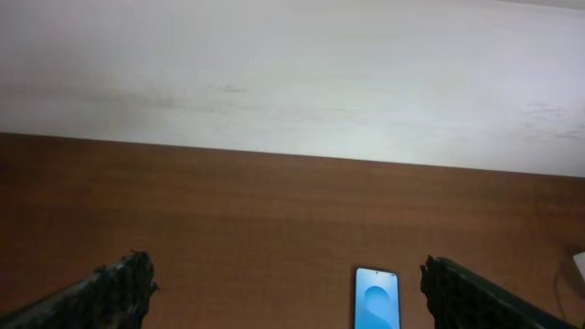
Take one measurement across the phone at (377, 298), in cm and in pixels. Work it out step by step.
Physical size: about 7.3 cm
Edge pixels: (356, 298), (398, 298)
Apparent size = 398 - 356 = 42 px
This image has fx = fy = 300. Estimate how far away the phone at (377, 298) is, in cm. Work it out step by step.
Depth = focal length * physical size / apparent size = 300 * 7.3 / 42 = 52.1 cm
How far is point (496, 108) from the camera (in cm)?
52.3
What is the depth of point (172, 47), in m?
0.43
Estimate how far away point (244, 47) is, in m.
0.43
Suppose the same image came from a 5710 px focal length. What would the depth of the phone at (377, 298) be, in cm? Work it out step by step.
Depth = focal length * physical size / apparent size = 5710 * 7.3 / 42 = 992.5 cm
